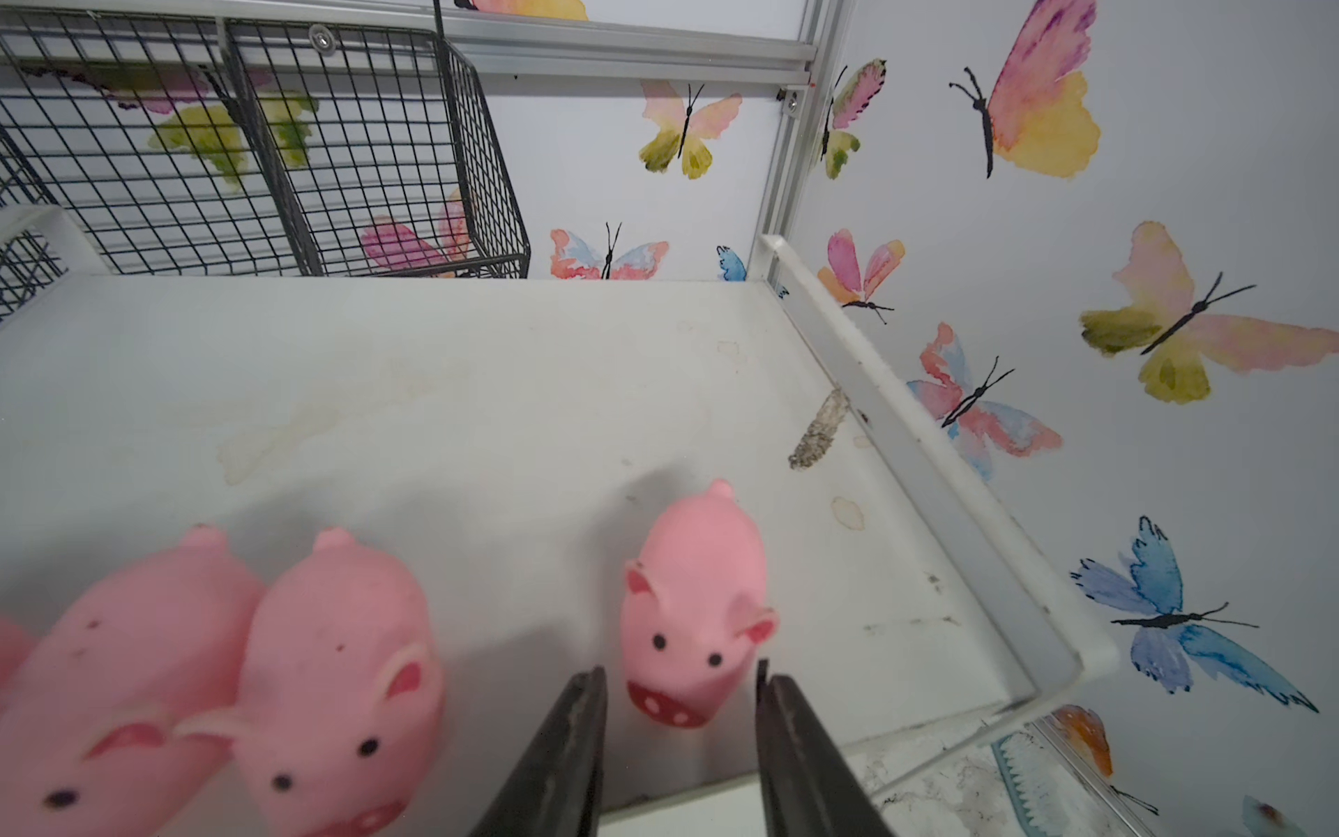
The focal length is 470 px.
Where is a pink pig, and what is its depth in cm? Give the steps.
Pixel: (332, 722)
Opposite edges: (250, 638), (432, 760)
Size in pixels = √((432 − 250)² + (760 − 638)²) = 219 px
Actual size ≈ 3.6 cm
Depth = focal length × actual size / size in pixels = 470 × 3.6 / 219 = 7.7 cm
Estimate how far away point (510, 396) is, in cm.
15.9
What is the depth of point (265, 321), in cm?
16.9
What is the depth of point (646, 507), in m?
0.136
